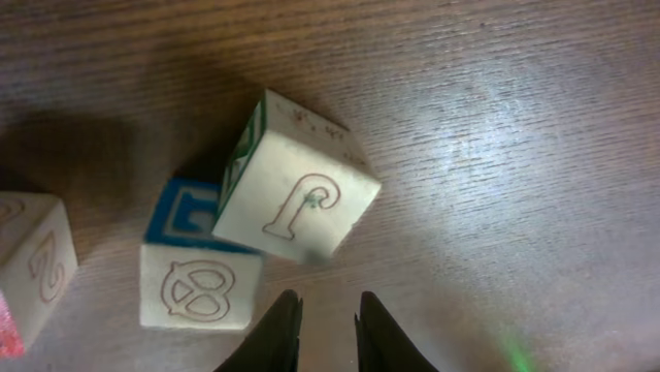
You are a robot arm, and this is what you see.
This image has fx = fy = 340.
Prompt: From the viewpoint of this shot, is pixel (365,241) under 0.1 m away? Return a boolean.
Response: false

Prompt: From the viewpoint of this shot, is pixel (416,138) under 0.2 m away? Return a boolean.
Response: true

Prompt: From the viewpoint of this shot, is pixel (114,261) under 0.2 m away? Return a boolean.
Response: true

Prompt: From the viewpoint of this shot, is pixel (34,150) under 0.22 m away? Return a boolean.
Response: true

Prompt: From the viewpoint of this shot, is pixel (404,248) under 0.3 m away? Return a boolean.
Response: true

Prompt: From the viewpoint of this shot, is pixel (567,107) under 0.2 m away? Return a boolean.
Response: true

